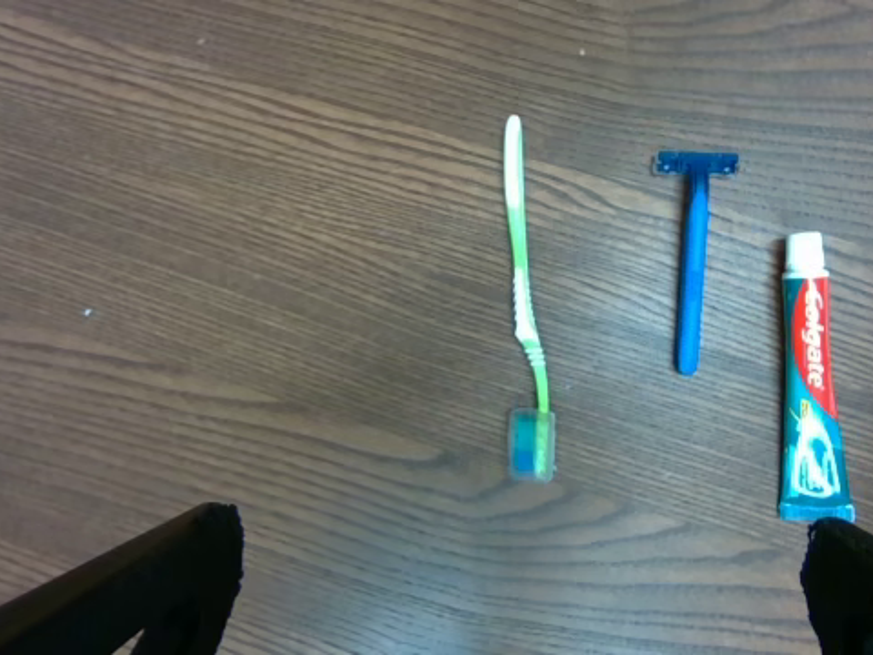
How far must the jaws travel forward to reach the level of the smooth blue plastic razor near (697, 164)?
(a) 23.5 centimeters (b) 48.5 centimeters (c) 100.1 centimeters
a
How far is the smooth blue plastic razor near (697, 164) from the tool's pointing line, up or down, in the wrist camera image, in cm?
up by 1.5 centimeters
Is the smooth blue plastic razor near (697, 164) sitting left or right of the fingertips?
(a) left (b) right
b
